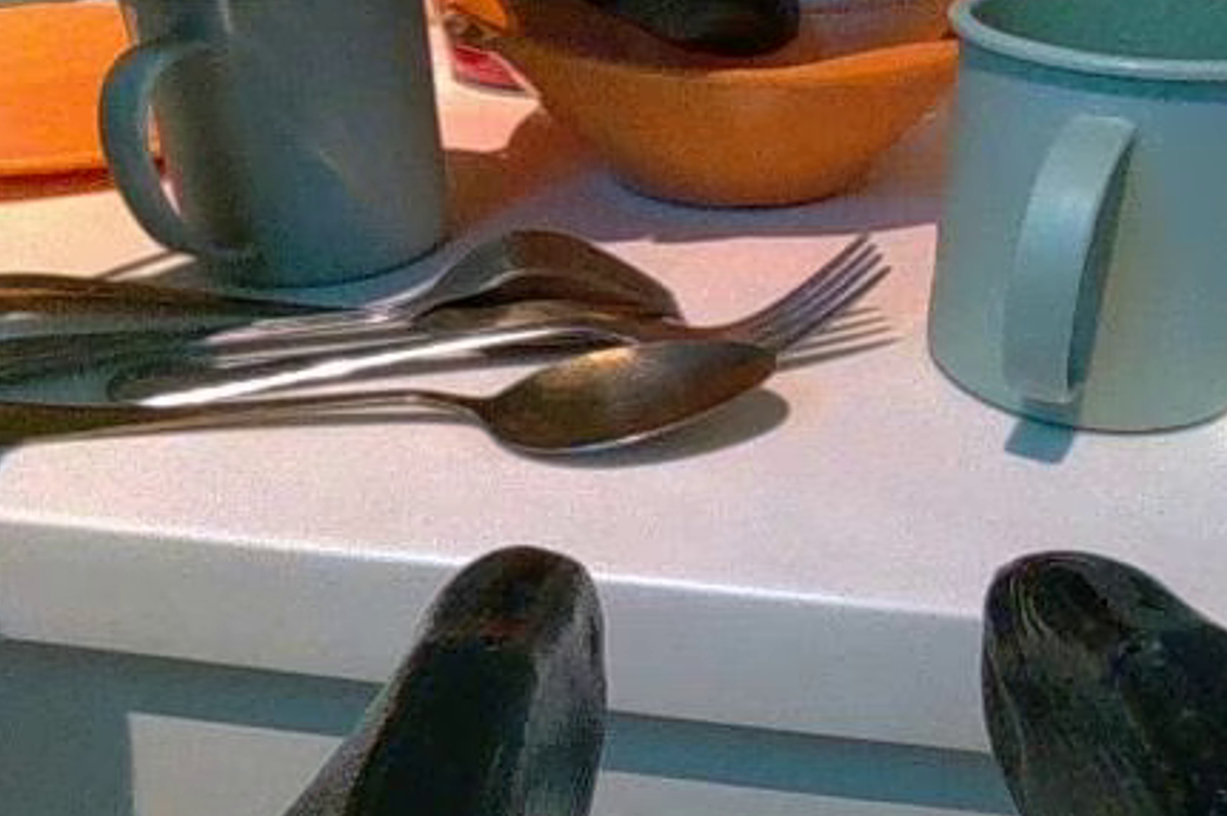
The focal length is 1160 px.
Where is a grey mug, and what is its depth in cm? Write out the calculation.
Location: (289, 104)
Endpoints: (98, 128), (433, 100)
Apparent size = sqrt((433 - 98)**2 + (128 - 100)**2) = 336 px
Actual size ~ 8.6 cm
Distance from the camera = focal length * actual size / apparent size = 1160 * 8.6 / 336 = 29.7 cm
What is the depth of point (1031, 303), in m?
0.22
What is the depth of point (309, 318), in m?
0.29
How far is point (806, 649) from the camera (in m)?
0.22
